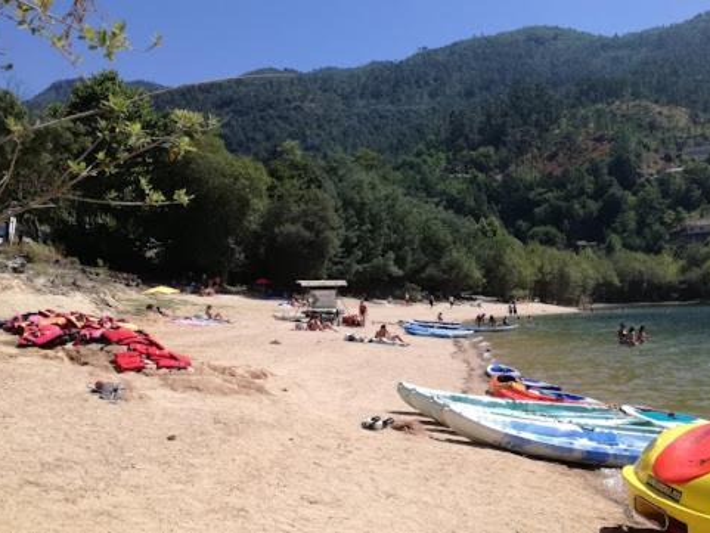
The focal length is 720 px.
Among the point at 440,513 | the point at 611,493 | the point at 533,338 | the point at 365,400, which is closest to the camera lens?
the point at 440,513

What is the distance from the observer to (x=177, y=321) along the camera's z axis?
3420cm

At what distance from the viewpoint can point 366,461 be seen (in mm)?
11060

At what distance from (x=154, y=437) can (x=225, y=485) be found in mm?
2322

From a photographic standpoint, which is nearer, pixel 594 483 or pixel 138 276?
pixel 594 483

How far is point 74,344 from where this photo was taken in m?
17.2

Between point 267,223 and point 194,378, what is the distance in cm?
5142

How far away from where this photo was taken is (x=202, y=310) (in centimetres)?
4199

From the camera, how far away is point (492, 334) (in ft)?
166

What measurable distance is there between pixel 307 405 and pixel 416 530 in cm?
751

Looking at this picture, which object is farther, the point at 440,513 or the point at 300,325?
the point at 300,325

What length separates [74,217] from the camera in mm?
58184

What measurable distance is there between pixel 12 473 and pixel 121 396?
4.27 metres

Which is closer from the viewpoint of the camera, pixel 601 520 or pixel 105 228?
pixel 601 520

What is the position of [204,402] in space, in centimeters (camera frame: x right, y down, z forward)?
(-284, 257, 1378)

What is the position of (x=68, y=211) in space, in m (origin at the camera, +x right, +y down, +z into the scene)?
(-21.96, -4.20, 56.48)

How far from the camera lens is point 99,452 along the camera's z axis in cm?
1014

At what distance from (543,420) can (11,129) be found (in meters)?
12.2

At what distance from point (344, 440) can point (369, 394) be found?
21.7ft

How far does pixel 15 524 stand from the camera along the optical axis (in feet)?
23.9

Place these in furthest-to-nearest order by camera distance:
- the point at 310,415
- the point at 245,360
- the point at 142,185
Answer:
the point at 245,360, the point at 310,415, the point at 142,185

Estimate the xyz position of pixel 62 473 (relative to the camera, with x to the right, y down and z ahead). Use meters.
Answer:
(-3.63, 2.57, 9.15)

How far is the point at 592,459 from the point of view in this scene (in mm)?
12515
